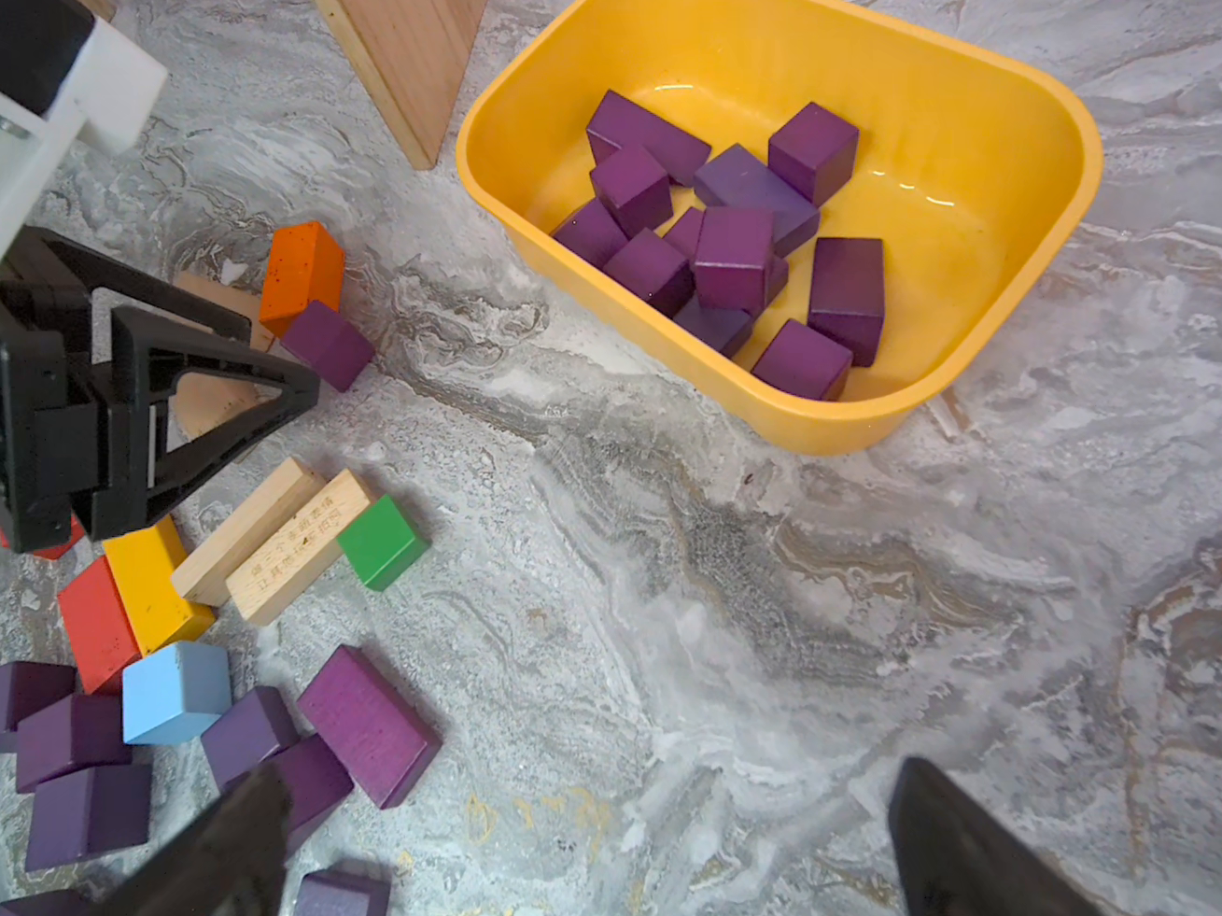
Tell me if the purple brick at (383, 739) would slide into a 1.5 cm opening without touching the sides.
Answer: No.
